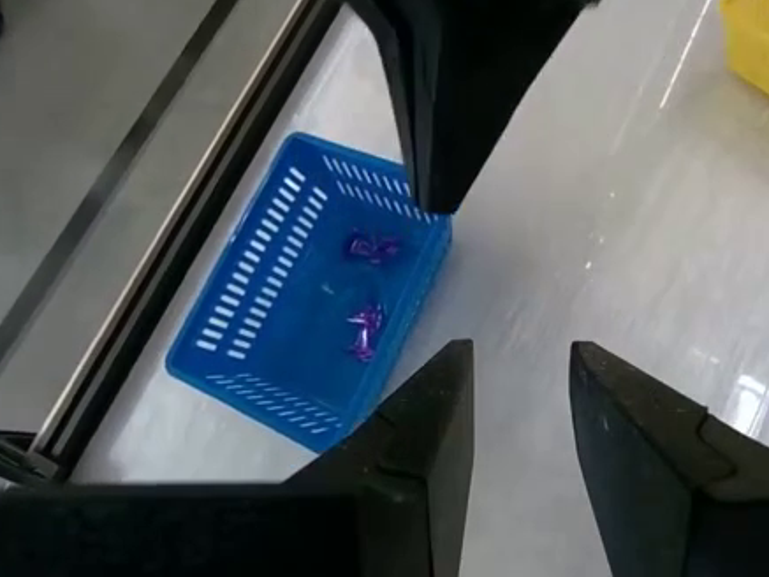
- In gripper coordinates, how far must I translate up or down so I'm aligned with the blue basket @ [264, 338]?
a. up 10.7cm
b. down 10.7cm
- b.
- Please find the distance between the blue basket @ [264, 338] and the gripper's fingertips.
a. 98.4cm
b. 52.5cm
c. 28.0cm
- c.
